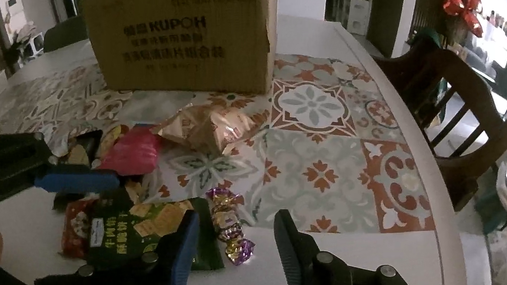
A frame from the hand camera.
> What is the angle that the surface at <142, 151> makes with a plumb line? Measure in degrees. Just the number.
78
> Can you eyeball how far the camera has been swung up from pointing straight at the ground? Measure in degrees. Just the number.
45
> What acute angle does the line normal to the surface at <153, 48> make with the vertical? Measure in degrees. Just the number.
87
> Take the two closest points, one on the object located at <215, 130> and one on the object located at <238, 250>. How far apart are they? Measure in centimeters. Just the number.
5.7
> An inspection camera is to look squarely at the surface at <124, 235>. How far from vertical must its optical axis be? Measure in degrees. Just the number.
12
